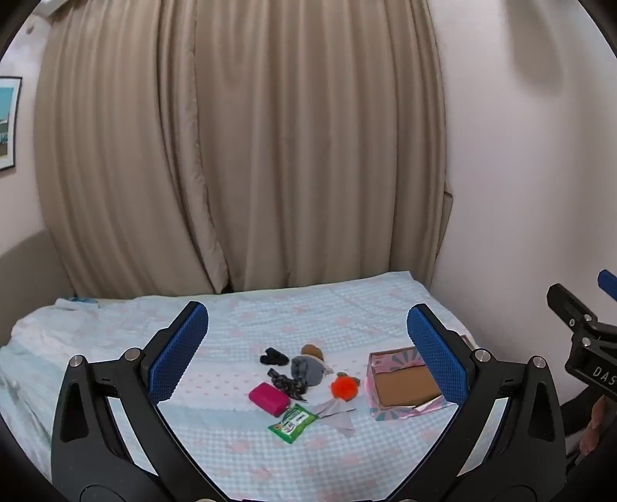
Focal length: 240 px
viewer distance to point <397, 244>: 1.152m
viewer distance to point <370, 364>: 0.571m
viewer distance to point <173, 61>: 0.619m
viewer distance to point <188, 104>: 0.695m
